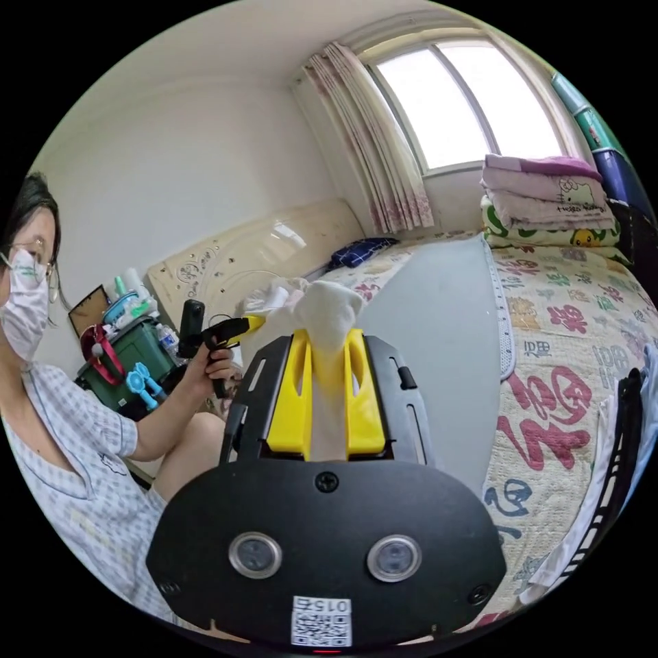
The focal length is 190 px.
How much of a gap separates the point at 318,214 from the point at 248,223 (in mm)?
793

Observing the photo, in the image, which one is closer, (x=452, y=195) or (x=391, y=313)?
(x=391, y=313)

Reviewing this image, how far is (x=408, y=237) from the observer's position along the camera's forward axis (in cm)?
190.7

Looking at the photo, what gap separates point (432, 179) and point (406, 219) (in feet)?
1.660

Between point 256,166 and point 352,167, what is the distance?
101.8 cm

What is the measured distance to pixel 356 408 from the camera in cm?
7.1

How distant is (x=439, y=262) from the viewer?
963 millimetres

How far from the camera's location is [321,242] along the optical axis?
6.146 feet

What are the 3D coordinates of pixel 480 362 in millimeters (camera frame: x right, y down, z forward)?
(365, 65, 370)

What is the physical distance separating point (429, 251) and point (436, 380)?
120.0cm

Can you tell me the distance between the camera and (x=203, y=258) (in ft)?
3.985

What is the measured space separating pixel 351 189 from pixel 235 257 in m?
1.594

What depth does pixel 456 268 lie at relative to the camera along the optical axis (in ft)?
2.706

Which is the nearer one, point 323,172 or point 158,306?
point 158,306

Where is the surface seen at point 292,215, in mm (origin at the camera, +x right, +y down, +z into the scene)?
(-328, -1169, 1673)

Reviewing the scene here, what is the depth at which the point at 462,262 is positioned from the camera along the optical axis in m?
0.856

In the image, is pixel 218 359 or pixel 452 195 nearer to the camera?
pixel 218 359

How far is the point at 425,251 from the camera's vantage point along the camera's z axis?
1.231 metres

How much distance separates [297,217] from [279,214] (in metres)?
0.191

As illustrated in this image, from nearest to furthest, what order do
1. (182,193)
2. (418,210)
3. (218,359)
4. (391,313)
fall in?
(218,359)
(391,313)
(182,193)
(418,210)

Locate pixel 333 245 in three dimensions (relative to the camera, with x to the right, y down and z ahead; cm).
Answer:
(8.2, -97.7, 196.9)

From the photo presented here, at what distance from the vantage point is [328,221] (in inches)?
76.01

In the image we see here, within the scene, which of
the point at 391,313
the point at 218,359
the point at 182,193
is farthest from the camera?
the point at 182,193
